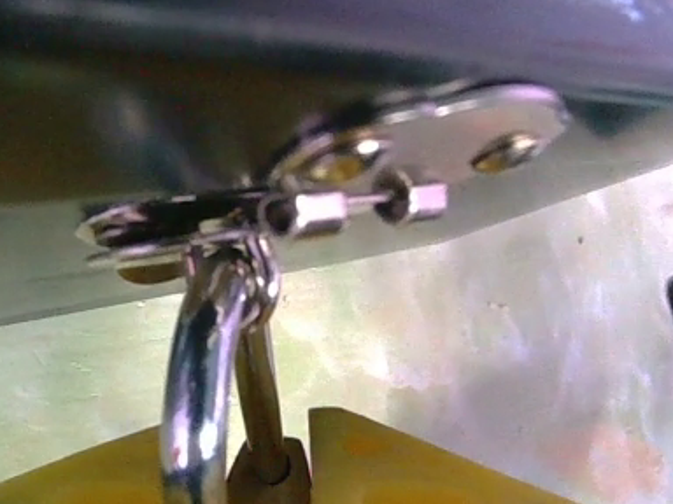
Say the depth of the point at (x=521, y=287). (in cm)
22 cm
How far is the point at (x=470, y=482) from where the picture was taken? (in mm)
75 mm
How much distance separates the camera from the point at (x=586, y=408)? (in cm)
24 cm
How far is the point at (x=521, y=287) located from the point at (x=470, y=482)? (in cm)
15 cm
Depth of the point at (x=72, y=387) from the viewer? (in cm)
11 cm
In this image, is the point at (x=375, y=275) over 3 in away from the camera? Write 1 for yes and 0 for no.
1
